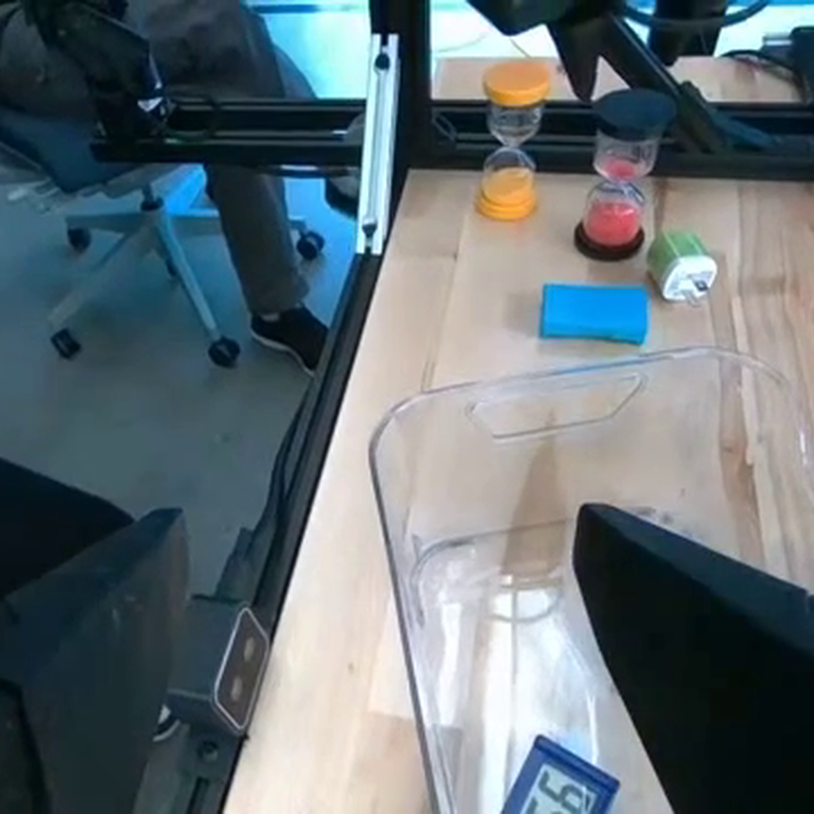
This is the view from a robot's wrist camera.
side offset the red-sand hourglass near (631, 111) = Right by 17 cm
gripper advance to level with the red-sand hourglass near (631, 111) = 37 cm
